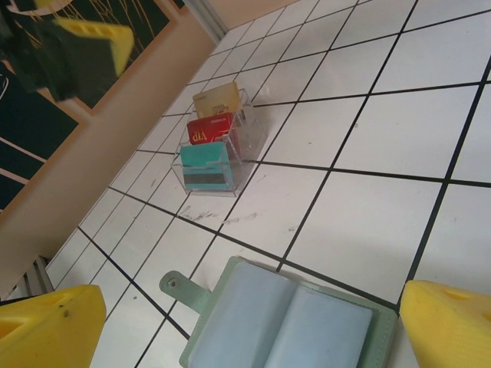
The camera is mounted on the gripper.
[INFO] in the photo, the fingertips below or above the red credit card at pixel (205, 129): below
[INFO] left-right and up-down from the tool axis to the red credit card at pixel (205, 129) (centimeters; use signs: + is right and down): (-5.5, 3.6)
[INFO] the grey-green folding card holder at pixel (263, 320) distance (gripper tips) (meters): 0.155
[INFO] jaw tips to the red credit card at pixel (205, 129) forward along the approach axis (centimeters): 31.5
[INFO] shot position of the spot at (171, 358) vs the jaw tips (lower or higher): lower
